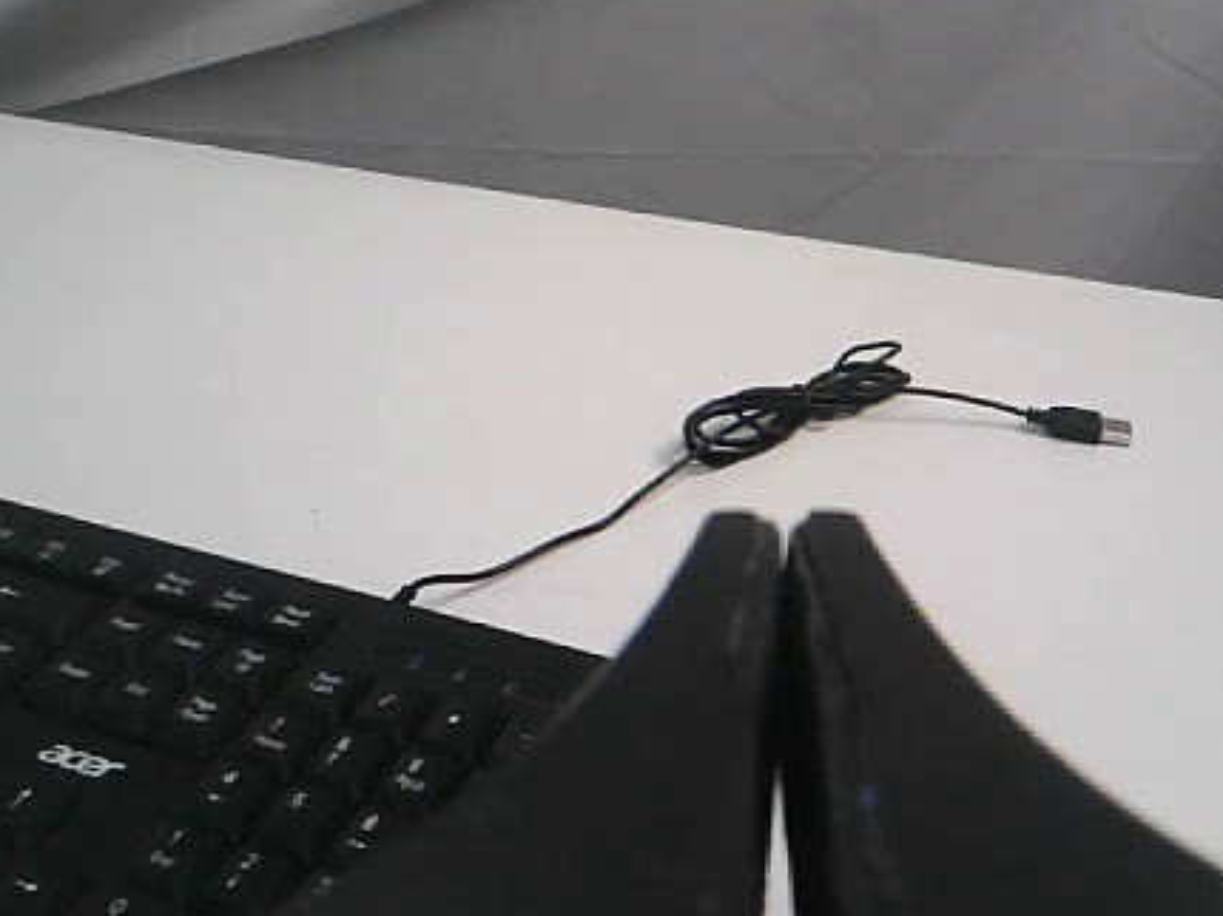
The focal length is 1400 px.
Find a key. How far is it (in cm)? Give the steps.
Pixel: (300, 826)
Edge pixels: (284, 852), (321, 791)
Size in pixels = sqrt((321 - 284)**2 + (852 - 791)**2) = 71 px
True size ~ 1.6 cm
Depth = focal length * true size / size in pixels = 1400 * 1.6 / 71 = 31.5 cm
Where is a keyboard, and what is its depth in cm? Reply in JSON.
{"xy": [129, 746], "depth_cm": 34.1}
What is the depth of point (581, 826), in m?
0.068
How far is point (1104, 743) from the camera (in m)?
0.397
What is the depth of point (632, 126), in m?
1.216
